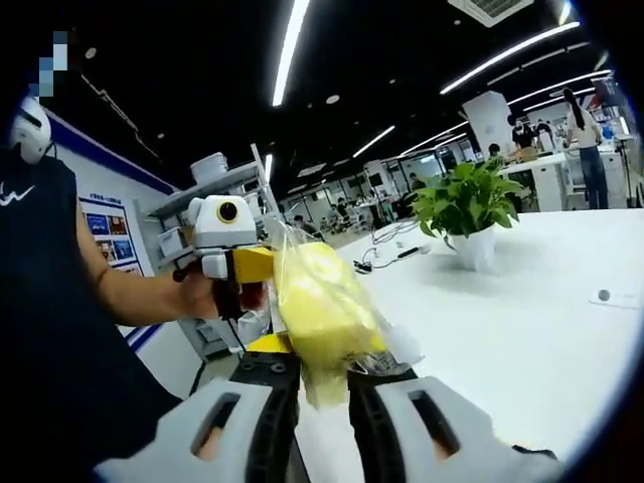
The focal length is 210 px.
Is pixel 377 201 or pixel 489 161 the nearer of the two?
pixel 489 161

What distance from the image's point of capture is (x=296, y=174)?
576.2 cm

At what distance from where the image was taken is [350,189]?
19.650ft

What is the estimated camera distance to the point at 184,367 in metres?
1.61

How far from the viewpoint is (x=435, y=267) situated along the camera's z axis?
0.70 metres

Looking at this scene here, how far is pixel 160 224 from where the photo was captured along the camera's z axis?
7.385 feet

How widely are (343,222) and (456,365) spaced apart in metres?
5.63

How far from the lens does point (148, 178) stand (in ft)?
7.21

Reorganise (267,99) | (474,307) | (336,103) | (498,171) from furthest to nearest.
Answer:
1. (336,103)
2. (267,99)
3. (498,171)
4. (474,307)

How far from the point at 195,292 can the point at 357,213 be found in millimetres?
5758

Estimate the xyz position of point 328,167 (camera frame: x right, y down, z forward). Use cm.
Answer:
(14.3, -198.1, 576.2)

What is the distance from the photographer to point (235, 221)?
0.24 metres

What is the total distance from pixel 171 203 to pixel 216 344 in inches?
69.33

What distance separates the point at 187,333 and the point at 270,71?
325.3 cm

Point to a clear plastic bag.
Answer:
(322, 312)

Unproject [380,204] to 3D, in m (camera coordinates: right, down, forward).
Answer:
(1.558, -0.898, 5.582)

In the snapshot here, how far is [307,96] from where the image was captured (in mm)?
2671

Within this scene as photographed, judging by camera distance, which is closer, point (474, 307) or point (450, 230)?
point (474, 307)
